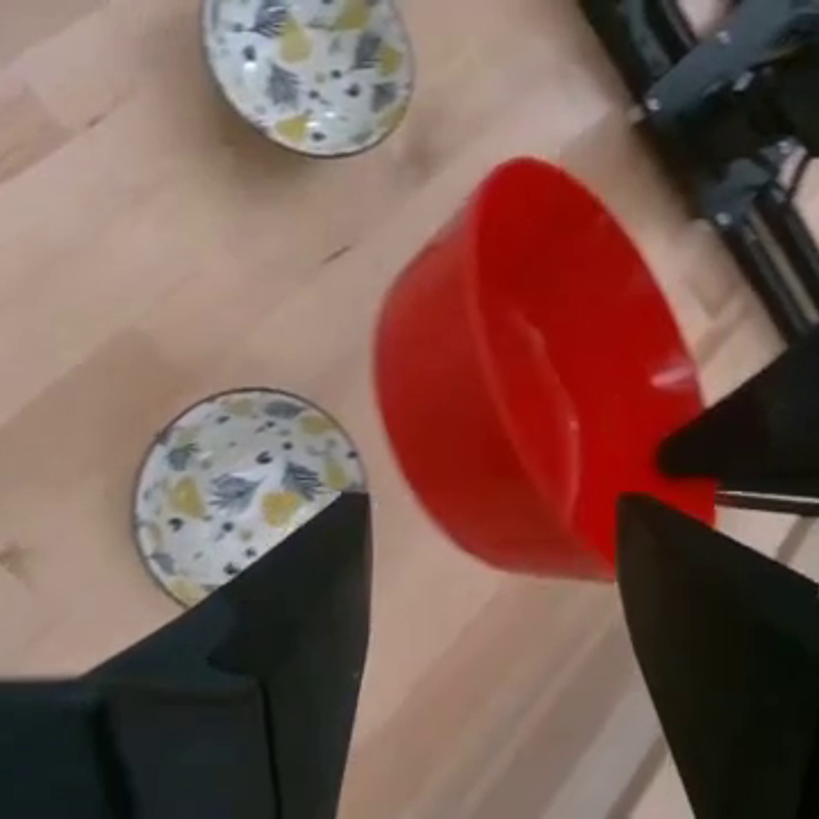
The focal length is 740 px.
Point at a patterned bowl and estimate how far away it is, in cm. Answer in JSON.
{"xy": [310, 58], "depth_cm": 44.5}
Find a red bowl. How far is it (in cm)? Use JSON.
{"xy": [533, 362], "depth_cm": 25.0}
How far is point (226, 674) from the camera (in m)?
0.058
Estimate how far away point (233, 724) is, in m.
0.057
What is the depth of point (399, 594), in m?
0.474
